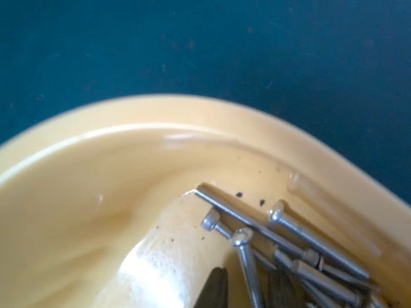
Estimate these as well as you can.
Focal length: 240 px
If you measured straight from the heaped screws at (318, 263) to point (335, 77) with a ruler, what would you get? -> Approximately 77 millimeters
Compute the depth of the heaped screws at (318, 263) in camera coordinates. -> Approximately 84 millimeters
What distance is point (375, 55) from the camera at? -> Approximately 101 millimeters
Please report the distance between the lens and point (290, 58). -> Approximately 107 millimeters
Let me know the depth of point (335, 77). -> Approximately 103 millimeters
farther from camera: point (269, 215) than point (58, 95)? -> No
